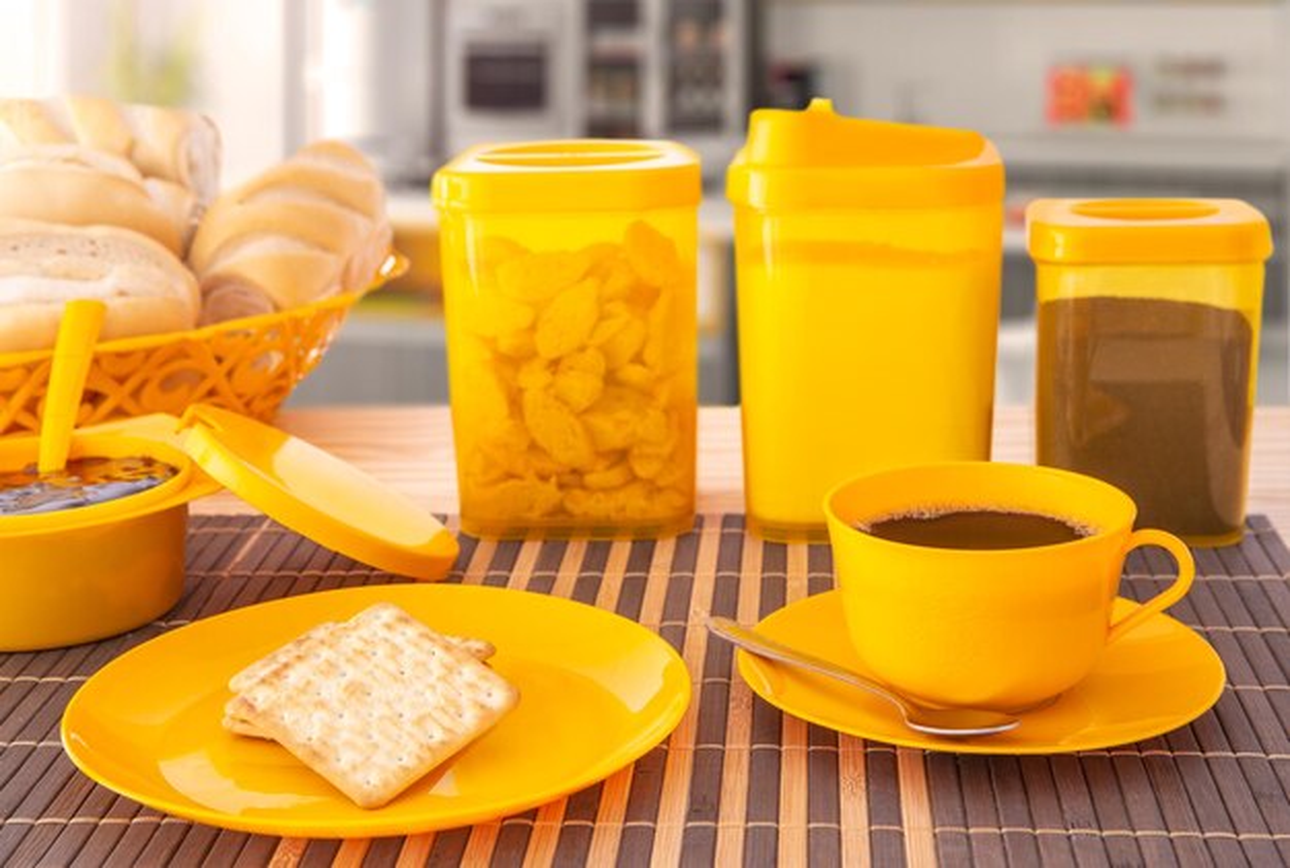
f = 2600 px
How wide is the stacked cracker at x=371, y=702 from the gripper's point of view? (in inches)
Something like 2.3 in.
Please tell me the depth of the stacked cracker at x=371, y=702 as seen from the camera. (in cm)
About 77.3 cm from the camera.
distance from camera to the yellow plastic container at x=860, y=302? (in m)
It's 0.980 m away.
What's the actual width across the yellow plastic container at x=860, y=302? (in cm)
9.8 cm wide.
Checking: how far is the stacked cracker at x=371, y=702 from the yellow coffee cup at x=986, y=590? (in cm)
Close to 18.5 cm.
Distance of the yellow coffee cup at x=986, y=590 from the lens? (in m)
Depth: 0.768 m.
